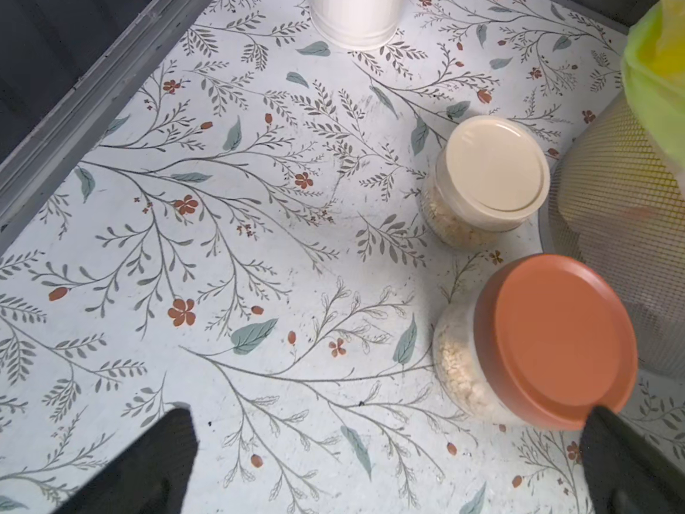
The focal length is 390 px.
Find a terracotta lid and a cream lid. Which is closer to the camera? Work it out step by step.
Terracotta lid: pixel (549, 340), depth: about 19.7 cm
Cream lid: pixel (490, 169), depth: about 27.6 cm
Depths: 19.7 < 27.6
Closer: terracotta lid
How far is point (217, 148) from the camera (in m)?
0.323
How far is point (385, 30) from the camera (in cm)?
38.1
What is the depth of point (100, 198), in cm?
29.1
